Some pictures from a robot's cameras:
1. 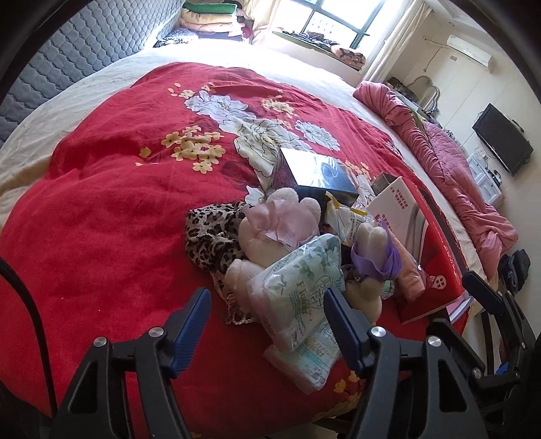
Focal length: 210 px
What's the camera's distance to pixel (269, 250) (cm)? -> 14.6 cm
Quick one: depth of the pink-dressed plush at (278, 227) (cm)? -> 15.1 cm
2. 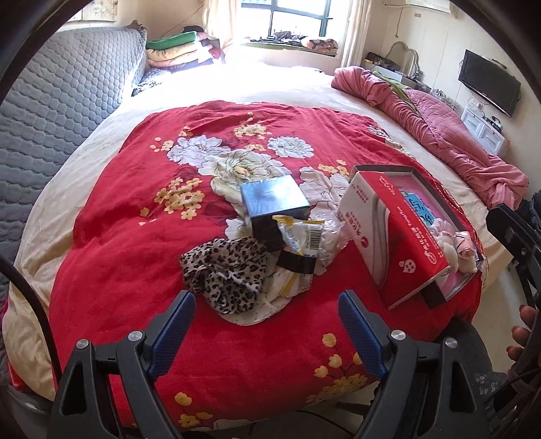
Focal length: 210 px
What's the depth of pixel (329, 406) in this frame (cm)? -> 48.6 cm
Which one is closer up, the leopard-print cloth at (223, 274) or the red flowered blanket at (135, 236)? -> the leopard-print cloth
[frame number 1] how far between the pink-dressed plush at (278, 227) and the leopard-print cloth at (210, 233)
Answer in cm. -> 5.7 cm
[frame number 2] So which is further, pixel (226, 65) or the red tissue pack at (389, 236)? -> pixel (226, 65)
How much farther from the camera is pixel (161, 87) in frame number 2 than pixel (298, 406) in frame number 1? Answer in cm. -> 68.8 cm
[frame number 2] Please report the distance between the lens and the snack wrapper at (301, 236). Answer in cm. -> 23.4 cm
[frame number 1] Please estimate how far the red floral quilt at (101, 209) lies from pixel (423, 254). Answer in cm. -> 34.7 cm
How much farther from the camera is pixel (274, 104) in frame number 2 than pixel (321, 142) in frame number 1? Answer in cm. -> 21.2 cm
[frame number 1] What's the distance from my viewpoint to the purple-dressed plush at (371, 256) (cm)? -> 15.1 cm
